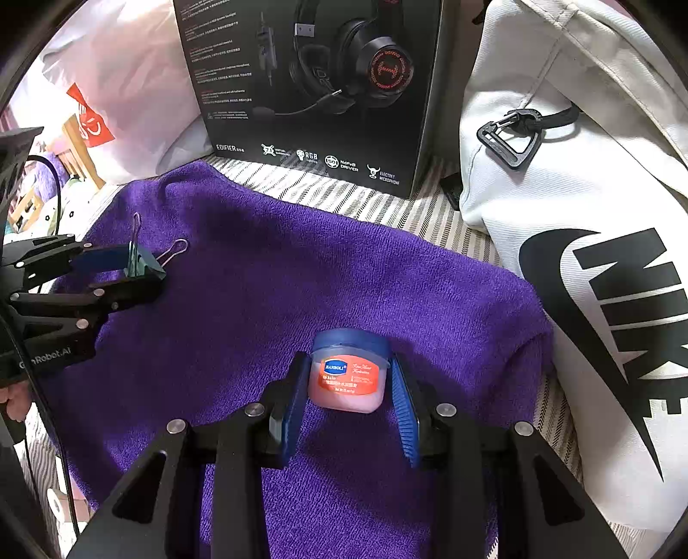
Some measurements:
The point at x=511, y=264 is at a depth of 12.2 cm.
The point at x=340, y=396 appears at a camera distance of 10.3 cm.
The distance of the point at x=282, y=332 from the point at x=394, y=478 is about 9.2 cm.
The picture puts the point at x=394, y=478 at a depth of 9.8 cm.
From the lens, the point at x=247, y=345 is about 13.0 cm away.
The point at x=252, y=351 is at a depth of 12.8 cm.
From the viewpoint of this photo, the point at x=282, y=332 is 13.3 cm away.
